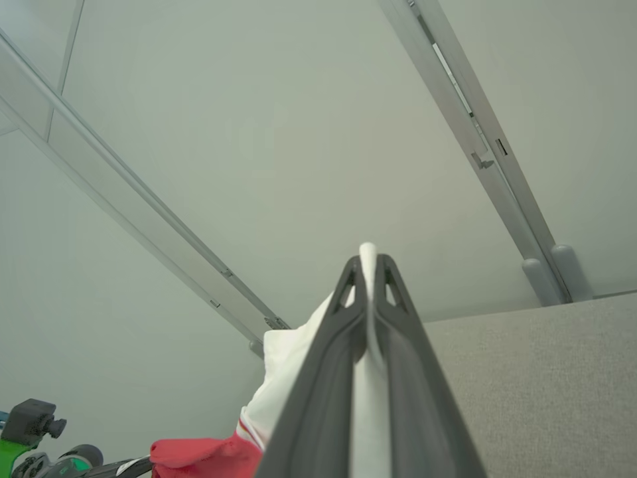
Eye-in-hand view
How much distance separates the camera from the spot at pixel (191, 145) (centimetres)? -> About 85.7 centimetres.
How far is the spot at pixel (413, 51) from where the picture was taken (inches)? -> 19.9 inches, roughly.
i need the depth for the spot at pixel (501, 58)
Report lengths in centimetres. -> I'd estimate 45.3 centimetres.
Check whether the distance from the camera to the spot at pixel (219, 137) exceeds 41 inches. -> No.
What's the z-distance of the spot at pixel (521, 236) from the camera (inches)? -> Somewhere near 23.8 inches.
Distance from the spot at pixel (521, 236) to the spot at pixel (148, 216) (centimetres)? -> Approximately 104.8 centimetres.
